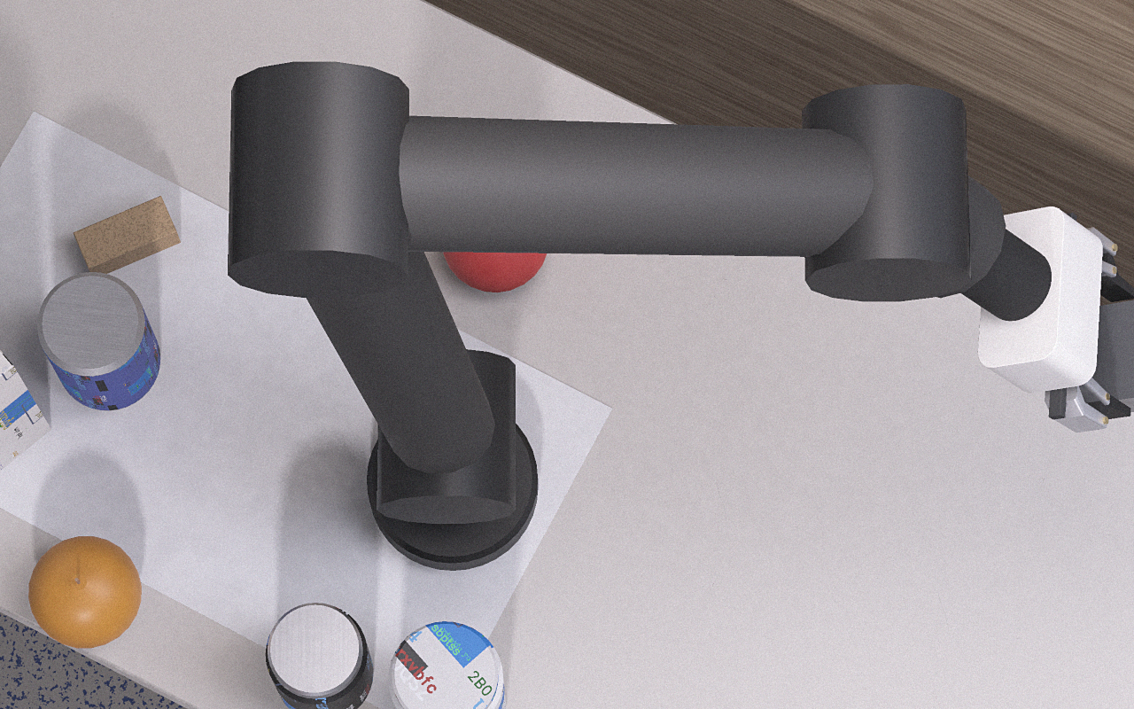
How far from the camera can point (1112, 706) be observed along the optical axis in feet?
8.350

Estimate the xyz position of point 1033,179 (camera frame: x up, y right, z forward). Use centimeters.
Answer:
(13.9, 37.2, 290.0)

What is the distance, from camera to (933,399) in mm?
2600

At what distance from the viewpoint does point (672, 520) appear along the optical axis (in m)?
2.577

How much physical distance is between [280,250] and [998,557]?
0.902m

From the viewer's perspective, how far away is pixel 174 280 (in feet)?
8.595

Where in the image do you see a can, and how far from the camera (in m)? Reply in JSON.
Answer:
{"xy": [99, 340], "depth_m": 2.495}

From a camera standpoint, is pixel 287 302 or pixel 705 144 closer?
pixel 705 144

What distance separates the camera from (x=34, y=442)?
258.9 centimetres

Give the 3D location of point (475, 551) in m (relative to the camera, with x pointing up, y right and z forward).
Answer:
(-0.137, -0.064, 2.535)

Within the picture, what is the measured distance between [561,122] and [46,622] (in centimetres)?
74.8

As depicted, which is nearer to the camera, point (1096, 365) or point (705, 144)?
point (705, 144)

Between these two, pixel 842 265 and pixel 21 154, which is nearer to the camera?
pixel 842 265

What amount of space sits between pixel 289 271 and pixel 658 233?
20.8cm

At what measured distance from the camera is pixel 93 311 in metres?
2.500

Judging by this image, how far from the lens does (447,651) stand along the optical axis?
7.903ft

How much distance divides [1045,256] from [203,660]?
735 millimetres

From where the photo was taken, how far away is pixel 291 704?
2.494 meters
